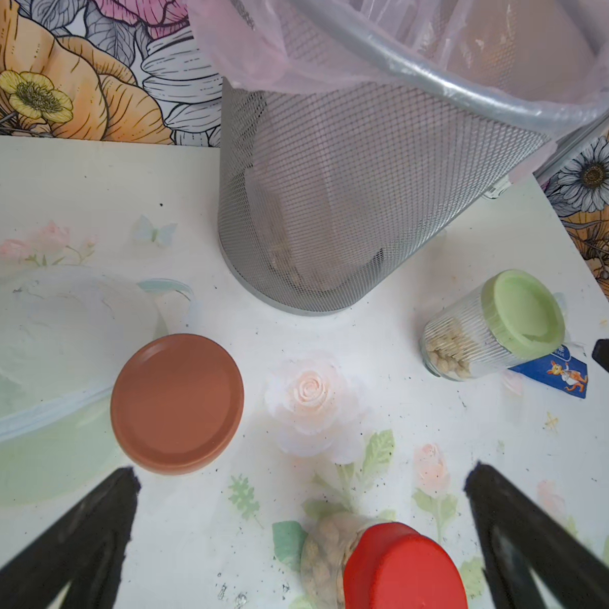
The span of the brown lid seen at (177, 392) from edge to edge is 8 centimeters.
